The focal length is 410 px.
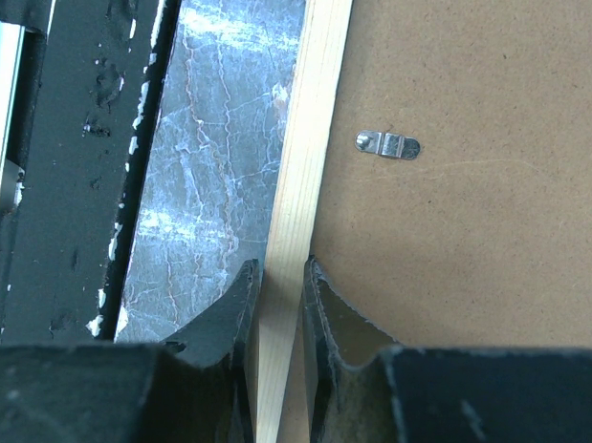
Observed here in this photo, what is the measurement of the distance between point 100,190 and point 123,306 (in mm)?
47

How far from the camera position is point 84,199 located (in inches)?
6.18

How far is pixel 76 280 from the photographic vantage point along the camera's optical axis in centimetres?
16.2

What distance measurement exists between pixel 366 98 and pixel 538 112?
0.063m

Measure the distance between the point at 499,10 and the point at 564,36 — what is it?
26 mm

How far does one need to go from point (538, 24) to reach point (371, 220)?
8.9cm

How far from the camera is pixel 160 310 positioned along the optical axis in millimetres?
165

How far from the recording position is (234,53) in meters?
0.151

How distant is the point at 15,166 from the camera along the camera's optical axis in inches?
6.09

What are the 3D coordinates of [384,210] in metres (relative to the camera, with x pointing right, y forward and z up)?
(0.032, 0.151, 0.004)

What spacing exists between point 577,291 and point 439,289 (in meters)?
0.056

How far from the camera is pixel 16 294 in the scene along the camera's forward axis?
162mm

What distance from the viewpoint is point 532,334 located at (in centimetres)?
16.5

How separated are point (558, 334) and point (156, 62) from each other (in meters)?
0.189

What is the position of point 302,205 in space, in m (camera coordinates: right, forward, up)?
(0.002, 0.142, 0.005)

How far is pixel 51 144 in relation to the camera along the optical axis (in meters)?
0.154

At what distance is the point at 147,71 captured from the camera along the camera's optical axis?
0.495ft

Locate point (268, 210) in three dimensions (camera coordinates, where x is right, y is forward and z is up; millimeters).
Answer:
(-11, 160, 4)
